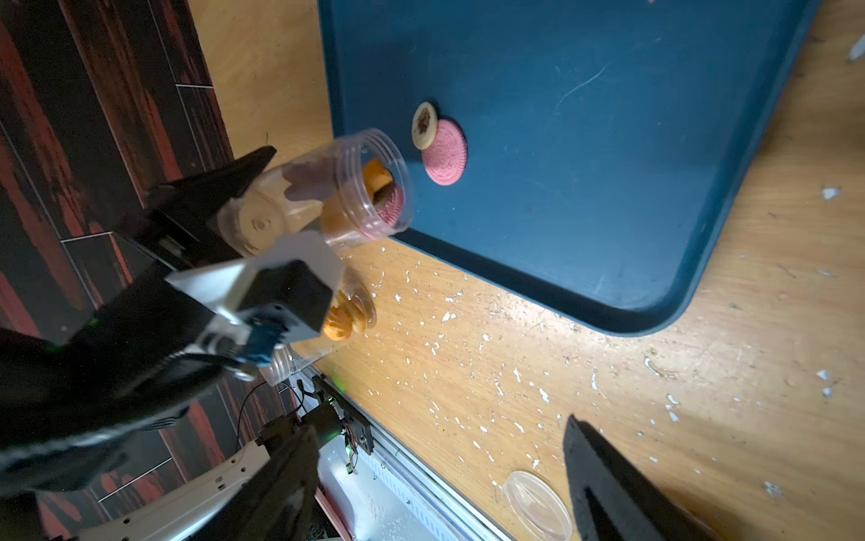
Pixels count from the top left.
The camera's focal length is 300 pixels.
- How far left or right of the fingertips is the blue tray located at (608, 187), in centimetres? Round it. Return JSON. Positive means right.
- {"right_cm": 9}
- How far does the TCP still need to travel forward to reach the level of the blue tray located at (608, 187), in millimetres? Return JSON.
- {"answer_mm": 99}
